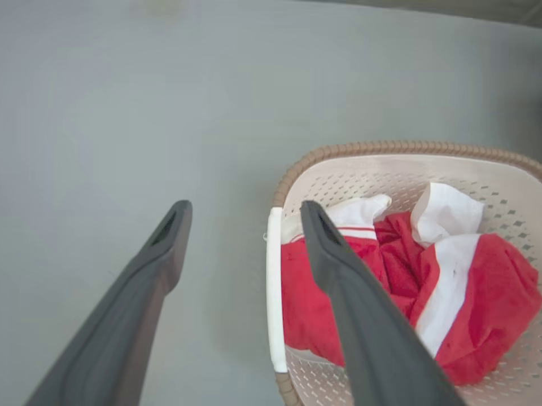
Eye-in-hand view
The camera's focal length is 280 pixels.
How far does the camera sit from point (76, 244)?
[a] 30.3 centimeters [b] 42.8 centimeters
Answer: [a]
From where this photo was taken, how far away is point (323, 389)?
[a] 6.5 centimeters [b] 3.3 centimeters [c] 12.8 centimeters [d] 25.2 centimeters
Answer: [d]
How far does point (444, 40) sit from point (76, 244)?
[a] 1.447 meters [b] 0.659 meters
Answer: [b]
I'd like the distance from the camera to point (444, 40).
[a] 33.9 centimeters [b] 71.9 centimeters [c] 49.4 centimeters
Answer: [c]
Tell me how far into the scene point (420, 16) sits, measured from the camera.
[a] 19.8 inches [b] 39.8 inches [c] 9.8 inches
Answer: [a]
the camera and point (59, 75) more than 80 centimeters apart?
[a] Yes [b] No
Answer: [b]
